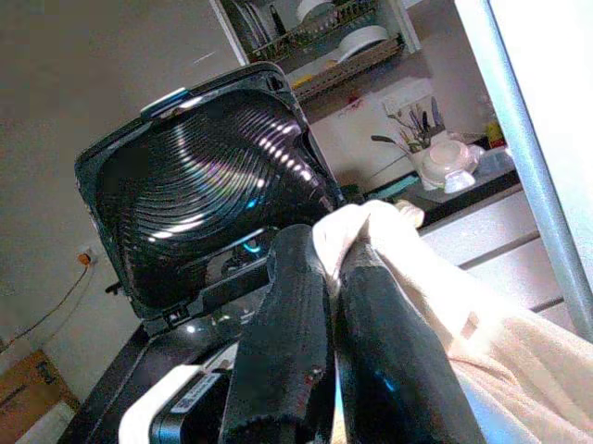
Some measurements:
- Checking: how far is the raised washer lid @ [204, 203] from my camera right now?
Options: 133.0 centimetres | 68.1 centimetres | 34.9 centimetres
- 68.1 centimetres
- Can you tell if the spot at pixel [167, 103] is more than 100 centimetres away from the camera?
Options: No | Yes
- No
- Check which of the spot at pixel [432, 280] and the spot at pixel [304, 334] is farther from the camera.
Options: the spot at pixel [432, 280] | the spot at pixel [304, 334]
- the spot at pixel [432, 280]
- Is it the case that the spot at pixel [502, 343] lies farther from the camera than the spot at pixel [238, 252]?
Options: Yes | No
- No
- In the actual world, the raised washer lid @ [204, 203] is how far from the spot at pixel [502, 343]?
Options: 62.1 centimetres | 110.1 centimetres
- 62.1 centimetres
